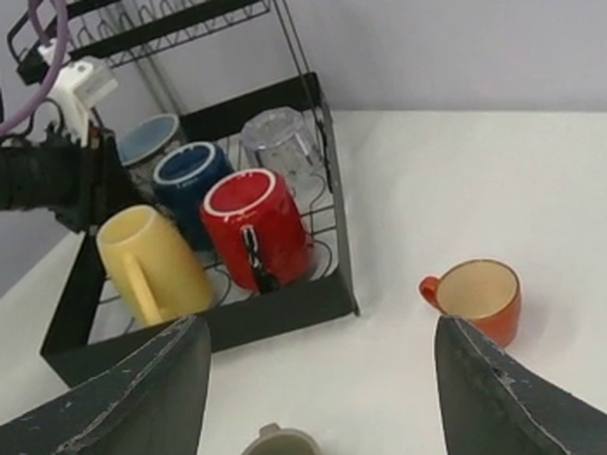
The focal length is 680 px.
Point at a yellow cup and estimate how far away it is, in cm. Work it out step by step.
Location: (158, 275)
Opposite edges: (118, 288), (186, 246)
Apparent span = sqrt((186 - 118)^2 + (288 - 246)^2) = 80 px
Real span ≈ 7.1 cm
Depth = focal length * real span / apparent span = 680 * 7.1 / 80 = 60.4 cm
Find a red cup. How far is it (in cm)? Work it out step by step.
Location: (251, 215)
Opposite edges: (217, 248), (297, 211)
Apparent span = sqrt((297 - 217)^2 + (248 - 211)^2) = 88 px
Real span ≈ 8.1 cm
Depth = focal length * real span / apparent span = 680 * 8.1 / 88 = 62.6 cm
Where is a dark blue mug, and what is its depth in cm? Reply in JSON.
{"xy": [189, 172], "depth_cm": 68.5}
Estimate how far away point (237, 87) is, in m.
0.996
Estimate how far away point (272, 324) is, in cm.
59.0
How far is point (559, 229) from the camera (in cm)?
61.3
